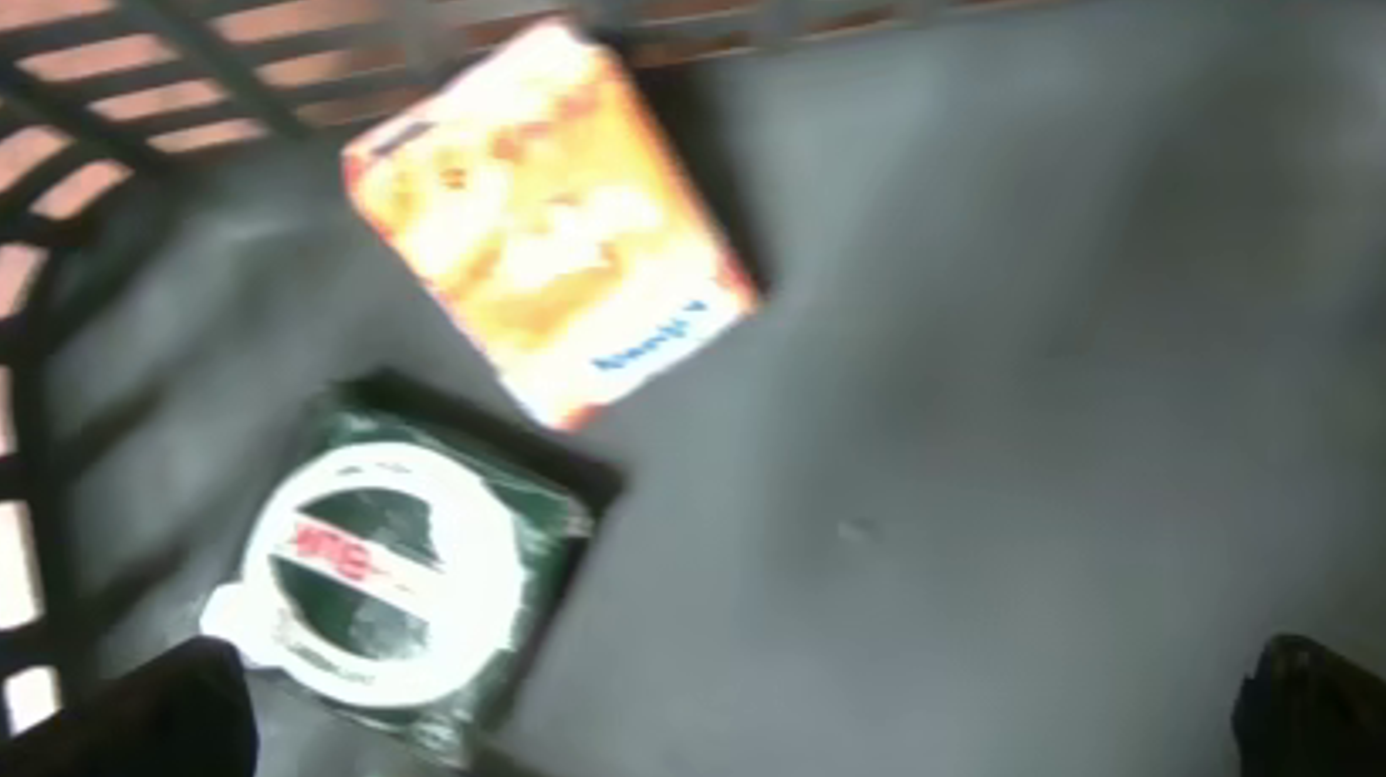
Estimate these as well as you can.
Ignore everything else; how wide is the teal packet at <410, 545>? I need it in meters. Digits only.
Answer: 0.06
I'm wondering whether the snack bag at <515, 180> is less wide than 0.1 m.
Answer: Yes
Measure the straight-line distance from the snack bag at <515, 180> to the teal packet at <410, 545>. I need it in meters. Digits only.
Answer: 0.08
